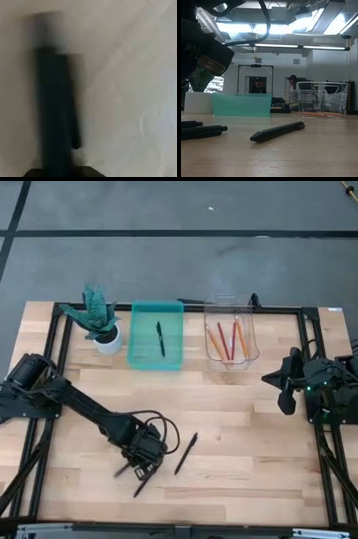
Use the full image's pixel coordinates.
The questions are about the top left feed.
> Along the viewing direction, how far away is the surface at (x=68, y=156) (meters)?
0.100 meters
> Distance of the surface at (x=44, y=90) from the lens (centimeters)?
9.4 centimeters
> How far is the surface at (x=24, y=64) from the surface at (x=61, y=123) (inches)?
0.8 inches
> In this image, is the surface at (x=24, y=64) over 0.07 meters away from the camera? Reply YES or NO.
YES
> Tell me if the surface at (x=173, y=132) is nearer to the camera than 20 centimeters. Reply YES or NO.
YES
